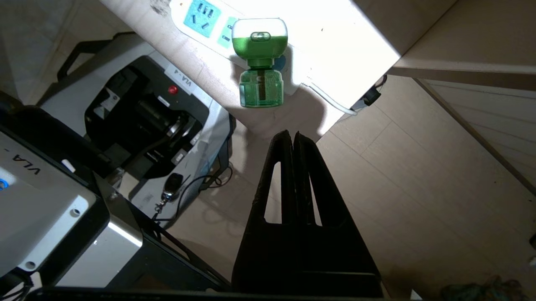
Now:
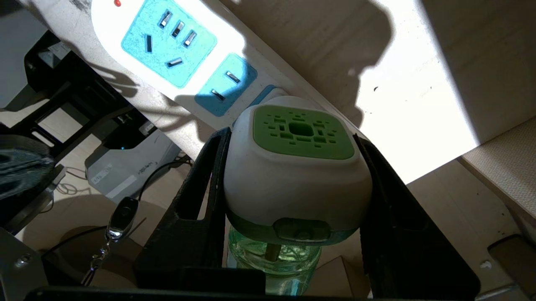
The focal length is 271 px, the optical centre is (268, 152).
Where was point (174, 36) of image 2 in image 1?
[204, 13]
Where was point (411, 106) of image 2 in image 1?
[346, 37]
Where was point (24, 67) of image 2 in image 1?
[84, 120]
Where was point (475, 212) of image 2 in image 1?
[502, 203]
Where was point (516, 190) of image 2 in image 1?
[415, 62]
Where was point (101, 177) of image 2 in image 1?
[144, 205]
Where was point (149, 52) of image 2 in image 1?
[194, 23]
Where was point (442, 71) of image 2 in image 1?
[358, 12]
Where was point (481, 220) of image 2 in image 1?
[512, 211]
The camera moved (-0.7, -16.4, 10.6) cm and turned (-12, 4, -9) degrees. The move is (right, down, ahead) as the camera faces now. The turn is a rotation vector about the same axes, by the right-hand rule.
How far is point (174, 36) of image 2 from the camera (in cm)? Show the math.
In image 1: (204, 13)
Lens distortion: small
Without the rotation = (204, 13) rotated by (12, -4, 9) degrees = (204, -84)
Parallax in y = -84 - 36 = -120 px
Pixels from centre = -84 - 152 = -236 px
Depth = (focal length * move down - pixels from centre * move ahead) / parallax = (271 * (-16.4) - (-236) * 10.6) / (-120) = (-4444.4 - (-2501.6)) / (-120) = -1942.8 / (-120) = 16.2 cm
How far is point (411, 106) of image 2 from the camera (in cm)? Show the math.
In image 1: (346, 37)
Lens distortion: small
Without the rotation = (346, 37) rotated by (12, -4, 9) degrees = (357, -20)
Parallax in y = -20 - 106 = -126 px
Pixels from centre = -20 - 152 = -172 px
Depth = (focal length * move down - pixels from centre * move ahead) / parallax = (271 * (-16.4) - (-172) * 10.6) / (-126) = (-4444.4 - (-1823.2)) / (-126) = -2621.2 / (-126) = 20.8 cm
